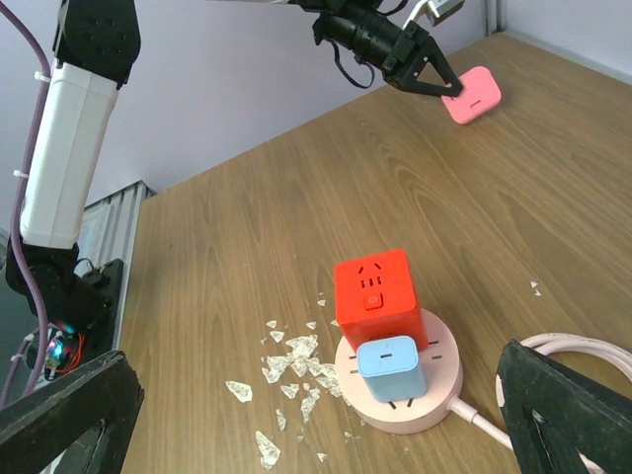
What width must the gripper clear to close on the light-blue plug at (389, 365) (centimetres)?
roughly 4.1 centimetres

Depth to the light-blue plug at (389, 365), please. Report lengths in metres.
Its depth is about 0.263 metres.

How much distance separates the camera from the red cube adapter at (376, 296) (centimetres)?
Approximately 28.2 centimetres.

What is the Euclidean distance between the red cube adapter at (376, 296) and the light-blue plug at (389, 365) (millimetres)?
About 49 millimetres.

